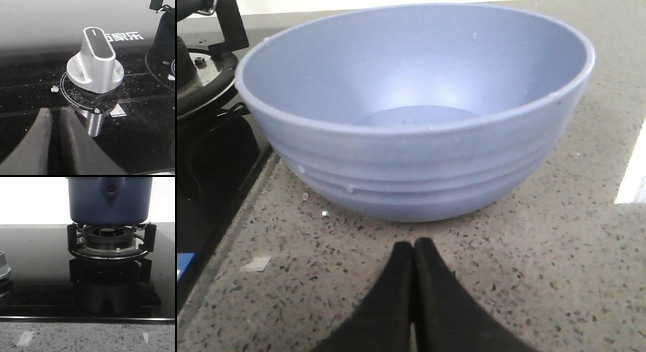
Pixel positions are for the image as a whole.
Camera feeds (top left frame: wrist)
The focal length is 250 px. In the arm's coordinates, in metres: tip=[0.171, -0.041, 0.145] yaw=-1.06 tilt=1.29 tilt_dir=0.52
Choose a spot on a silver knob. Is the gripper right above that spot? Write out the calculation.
Silver knob: pixel (97, 62)
Where the gripper would land: (55, 168)
Gap right in the picture ≈ 0.027 m
Gap up in the picture ≈ 0.054 m
Picture right, in the arm's axes = (cos(yaw), sin(yaw)) = (cos(-1.06), sin(-1.06)) = (0.489, -0.872)
Picture up, in the arm's axes = (-sin(yaw), cos(yaw)) = (0.872, 0.489)
Move = gap right × picture right + gap up × picture up = 0.027 × (0.489, -0.872) + 0.054 × (0.872, 0.489) = (0.060, 0.003) m
Goal = tip + move = (0.171, -0.041) + (0.060, 0.003) = (0.231, -0.038) m
Distance to move = √(0.060² + 0.003²) = 0.060 m
Lined up (within 0.02 m)? 0.060 ≥ 0.02, so no
